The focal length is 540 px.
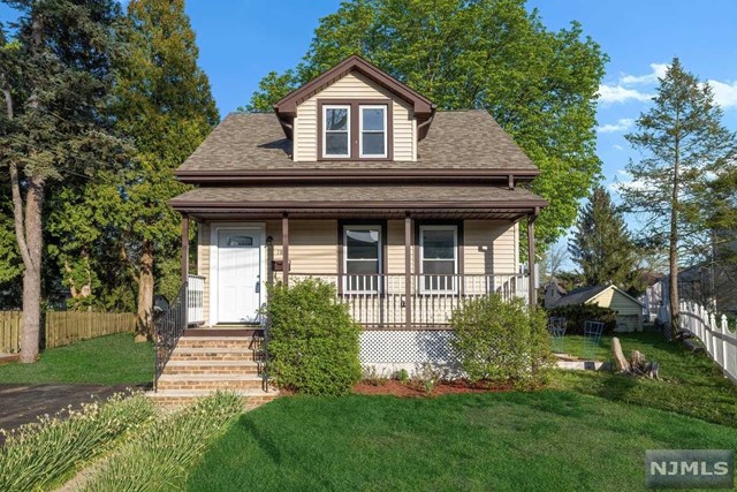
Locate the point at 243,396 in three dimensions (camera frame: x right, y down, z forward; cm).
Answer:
(-202, 244, 869)

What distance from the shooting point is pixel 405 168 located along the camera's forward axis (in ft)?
41.6

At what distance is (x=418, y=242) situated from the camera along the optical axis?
41.8ft

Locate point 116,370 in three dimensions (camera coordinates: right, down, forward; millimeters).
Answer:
(-6084, 3007, 12984)

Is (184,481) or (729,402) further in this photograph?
(729,402)

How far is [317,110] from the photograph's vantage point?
519 inches

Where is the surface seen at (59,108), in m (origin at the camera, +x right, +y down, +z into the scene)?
(-9.21, -4.08, 16.00)

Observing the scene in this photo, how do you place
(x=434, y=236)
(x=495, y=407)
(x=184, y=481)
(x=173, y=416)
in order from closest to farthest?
(x=184, y=481) < (x=173, y=416) < (x=495, y=407) < (x=434, y=236)

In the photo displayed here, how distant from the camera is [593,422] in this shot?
7145 millimetres

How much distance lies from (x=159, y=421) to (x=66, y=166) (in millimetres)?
12172

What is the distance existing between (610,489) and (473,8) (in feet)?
68.8

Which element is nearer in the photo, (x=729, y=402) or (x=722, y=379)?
(x=729, y=402)

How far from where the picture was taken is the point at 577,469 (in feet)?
17.5

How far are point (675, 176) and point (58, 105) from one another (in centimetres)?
2212

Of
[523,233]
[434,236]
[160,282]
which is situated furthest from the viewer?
[160,282]

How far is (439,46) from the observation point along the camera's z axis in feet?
73.2

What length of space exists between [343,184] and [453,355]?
488cm

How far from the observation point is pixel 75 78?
50.3 feet

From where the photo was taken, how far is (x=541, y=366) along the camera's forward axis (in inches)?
388

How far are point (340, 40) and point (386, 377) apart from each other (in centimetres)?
1707

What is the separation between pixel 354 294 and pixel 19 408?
21.3 ft

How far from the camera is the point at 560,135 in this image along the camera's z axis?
21766mm

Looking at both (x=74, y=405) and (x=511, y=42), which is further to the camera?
(x=511, y=42)
